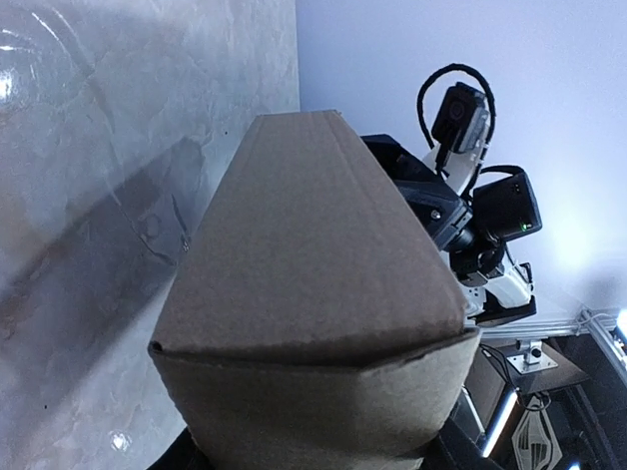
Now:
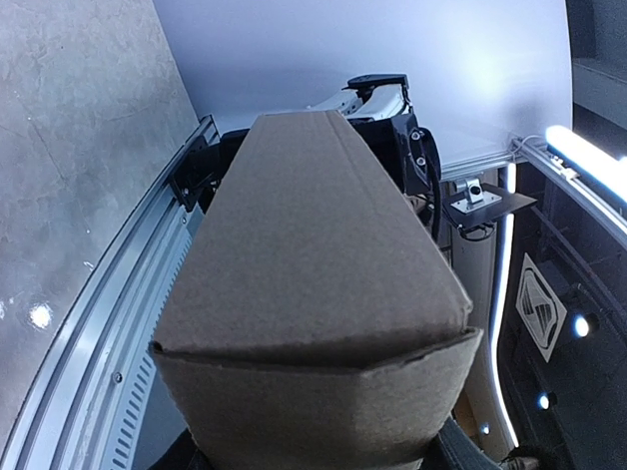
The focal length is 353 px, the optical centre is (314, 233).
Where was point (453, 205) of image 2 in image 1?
[510, 360]
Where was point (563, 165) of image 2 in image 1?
[624, 350]
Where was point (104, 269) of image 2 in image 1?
hidden
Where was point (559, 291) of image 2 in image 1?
[560, 435]
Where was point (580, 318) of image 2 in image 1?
[574, 464]
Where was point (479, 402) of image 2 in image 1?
out of view
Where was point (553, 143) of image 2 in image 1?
[621, 326]
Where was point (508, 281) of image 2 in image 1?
[511, 413]
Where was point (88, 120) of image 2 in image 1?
hidden
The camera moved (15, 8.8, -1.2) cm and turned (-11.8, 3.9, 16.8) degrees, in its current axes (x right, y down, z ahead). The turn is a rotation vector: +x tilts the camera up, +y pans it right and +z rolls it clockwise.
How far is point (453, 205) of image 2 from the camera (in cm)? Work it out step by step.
Match in image 1: (510, 360)
Lens distortion: too large to triangulate
Estimated depth ~ 89.3 cm
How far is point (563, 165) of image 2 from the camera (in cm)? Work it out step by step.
Match in image 1: (624, 350)
Lens distortion: too large to triangulate
Estimated depth ~ 65.0 cm
